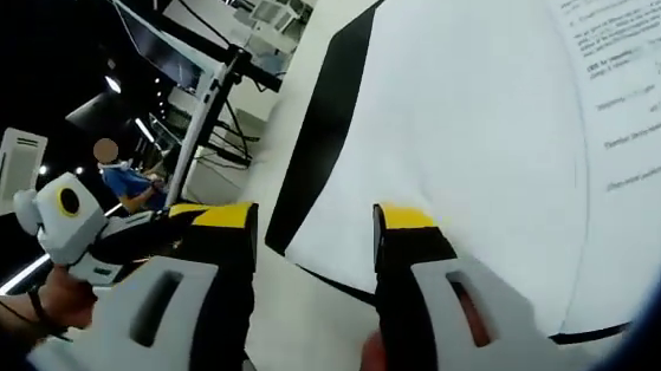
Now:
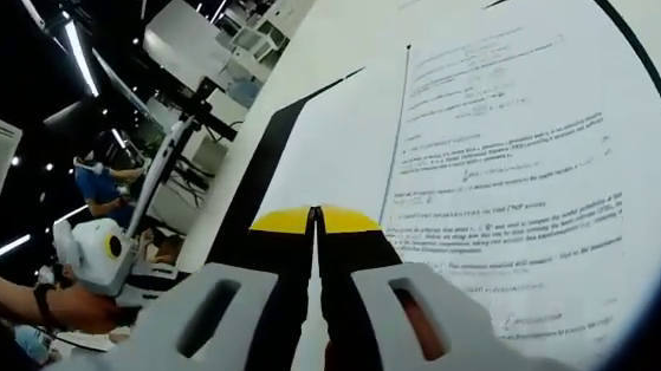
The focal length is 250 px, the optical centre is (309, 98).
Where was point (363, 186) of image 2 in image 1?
[512, 26]
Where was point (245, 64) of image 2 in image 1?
[267, 38]
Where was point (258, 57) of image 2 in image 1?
[279, 28]
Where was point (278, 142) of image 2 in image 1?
[353, 59]
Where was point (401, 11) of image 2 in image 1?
out of view
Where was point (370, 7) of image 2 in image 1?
out of view
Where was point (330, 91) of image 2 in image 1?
out of view
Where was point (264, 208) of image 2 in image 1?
[359, 120]
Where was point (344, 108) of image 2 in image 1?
out of view
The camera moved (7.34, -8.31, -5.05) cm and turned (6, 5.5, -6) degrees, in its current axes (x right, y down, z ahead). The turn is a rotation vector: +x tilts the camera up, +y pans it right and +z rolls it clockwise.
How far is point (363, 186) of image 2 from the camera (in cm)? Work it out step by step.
Same point in image 1: (512, 26)
Lens distortion: too large to triangulate
Depth ≈ 17.4 cm
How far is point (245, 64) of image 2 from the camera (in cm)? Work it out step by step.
Same point in image 1: (267, 38)
Lens distortion: small
With the camera's turn undone = (267, 38) rotated by (-6, -5.5, 6) degrees = (248, 59)
Shift in y = 59 - 64 = -5 px, too small to triangulate
Depth ≈ 353.0 cm
